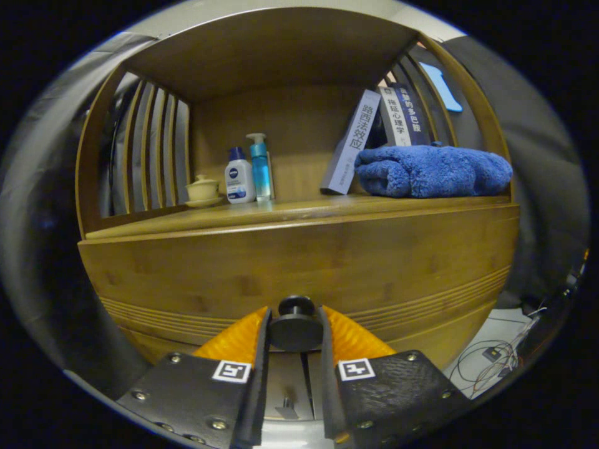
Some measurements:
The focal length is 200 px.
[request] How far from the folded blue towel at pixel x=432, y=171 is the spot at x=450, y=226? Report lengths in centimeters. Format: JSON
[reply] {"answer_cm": 5.4}
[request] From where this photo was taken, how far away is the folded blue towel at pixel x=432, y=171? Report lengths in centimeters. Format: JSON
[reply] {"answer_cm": 14.2}
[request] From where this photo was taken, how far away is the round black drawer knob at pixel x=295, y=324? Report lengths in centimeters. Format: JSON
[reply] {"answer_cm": 10.5}
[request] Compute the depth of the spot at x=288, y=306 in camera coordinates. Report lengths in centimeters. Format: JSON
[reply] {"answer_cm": 12.7}
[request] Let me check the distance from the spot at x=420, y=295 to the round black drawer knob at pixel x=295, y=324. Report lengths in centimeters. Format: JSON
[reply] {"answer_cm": 10.7}
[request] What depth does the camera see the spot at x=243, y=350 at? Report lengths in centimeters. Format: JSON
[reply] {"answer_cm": 7.9}
